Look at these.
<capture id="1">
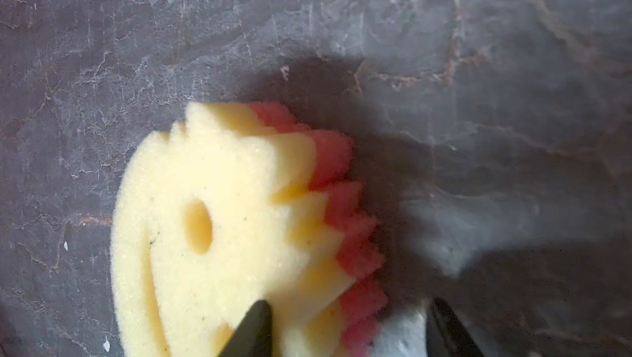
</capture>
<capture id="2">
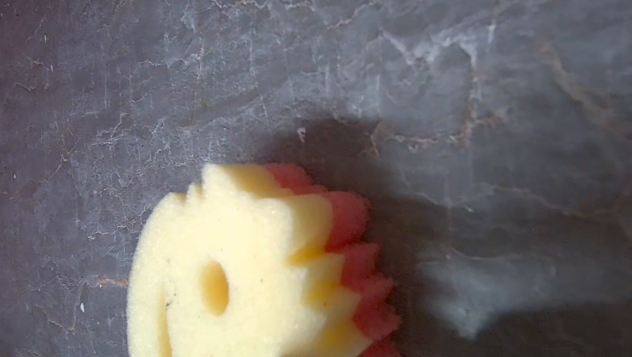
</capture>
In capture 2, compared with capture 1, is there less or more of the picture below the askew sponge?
less

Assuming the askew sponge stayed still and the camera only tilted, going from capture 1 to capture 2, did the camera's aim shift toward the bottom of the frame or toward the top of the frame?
toward the top of the frame

